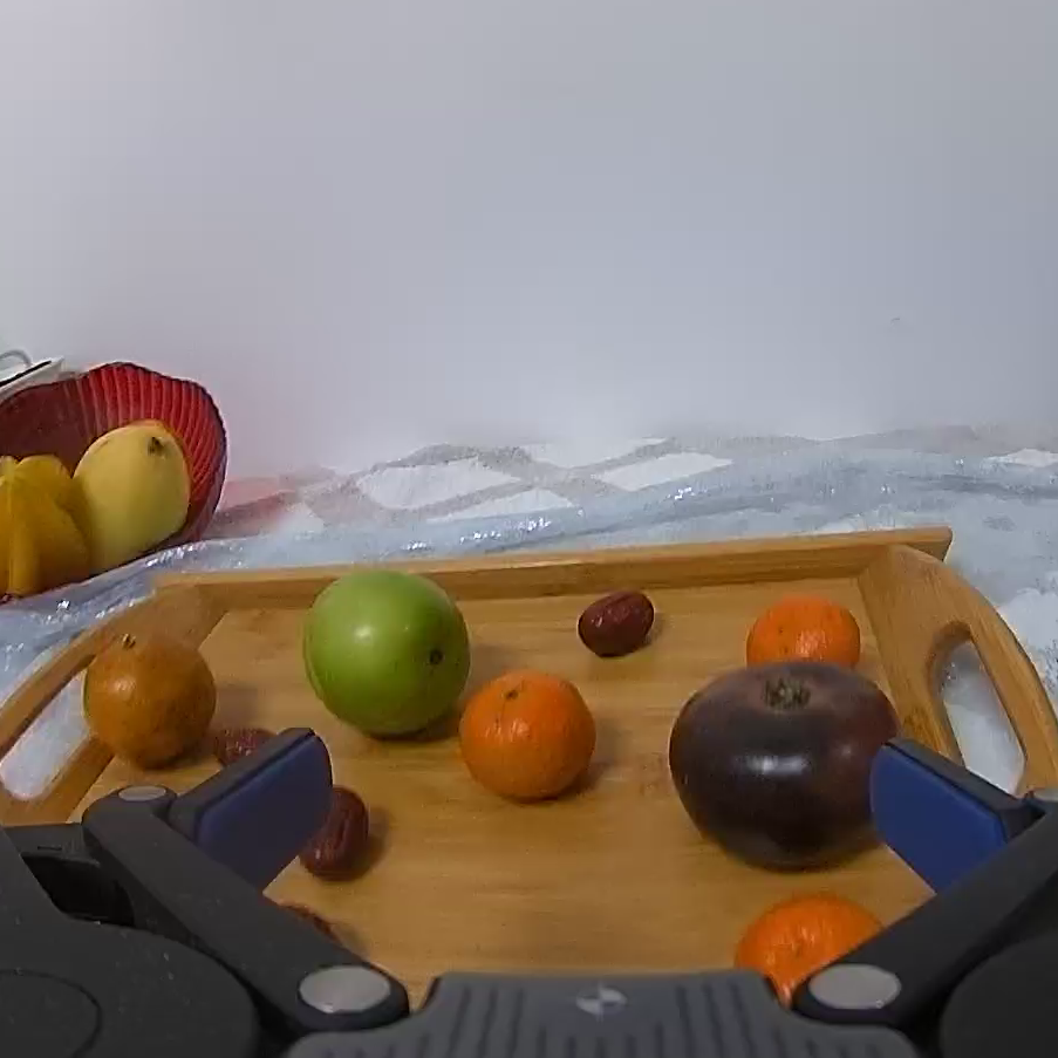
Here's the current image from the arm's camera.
**Question:** Distance from camera: which is greater, the bamboo tray or the green apple? Tell me briefly.
**Answer:** That's the green apple.

**Question:** Is the green apple more than 30 millimeters wide, edge to edge? Return a boolean.
**Answer:** true

**Question:** Please compute the straight-line distance between the green apple near x=382, y=640 and the bamboo tray near x=603, y=878. Tell me briefly.
**Answer:** Close to 106 millimeters.

